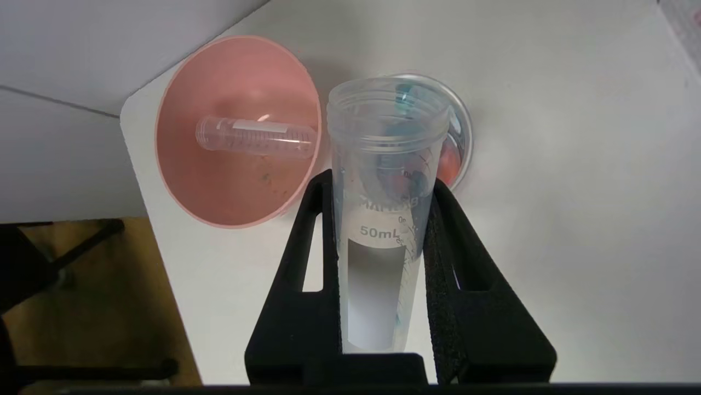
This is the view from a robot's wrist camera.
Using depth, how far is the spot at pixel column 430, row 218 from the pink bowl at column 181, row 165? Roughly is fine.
Around 26 centimetres
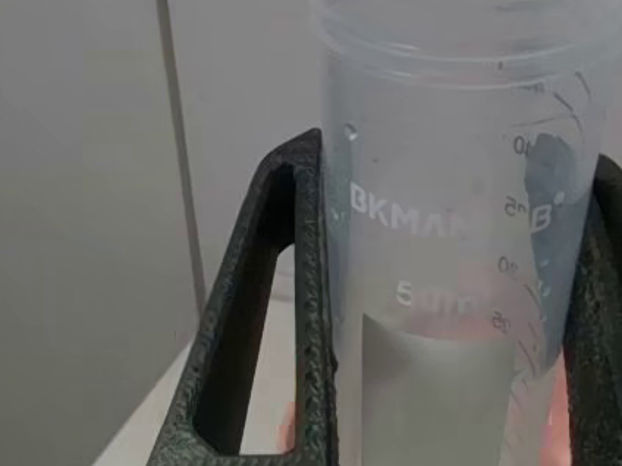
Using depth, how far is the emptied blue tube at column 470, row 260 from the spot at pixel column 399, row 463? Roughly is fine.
Around 3 centimetres
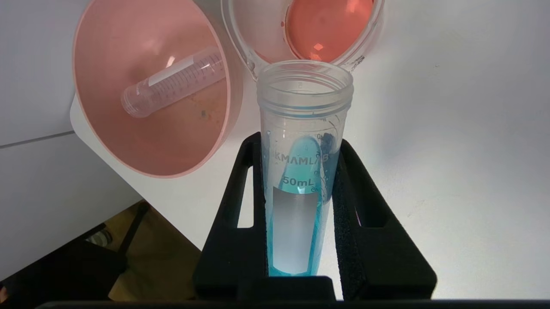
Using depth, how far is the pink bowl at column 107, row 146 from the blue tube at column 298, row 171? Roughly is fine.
Around 21 centimetres
